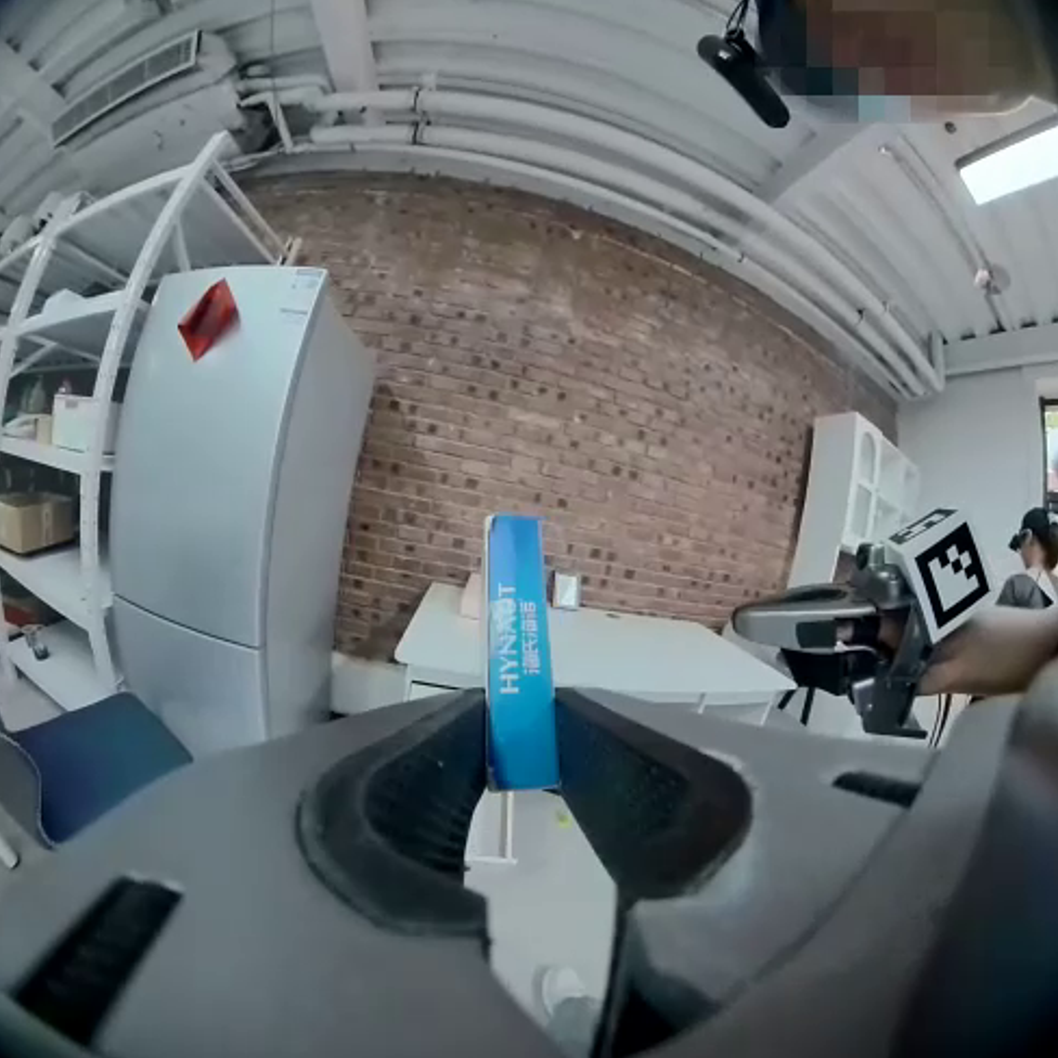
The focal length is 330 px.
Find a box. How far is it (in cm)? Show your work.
Position in the image: (517, 657)
Endpoints: (487, 653), (550, 652)
Size in pixels = √((550 − 487)² + (653 − 652)²) = 63 px
Physical size ≈ 2.3 cm
Depth = focal length × physical size / size in pixels = 330 × 2.3 / 63 = 12.0 cm
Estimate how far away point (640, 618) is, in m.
1.320
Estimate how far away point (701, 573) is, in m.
1.431
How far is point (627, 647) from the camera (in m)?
1.003
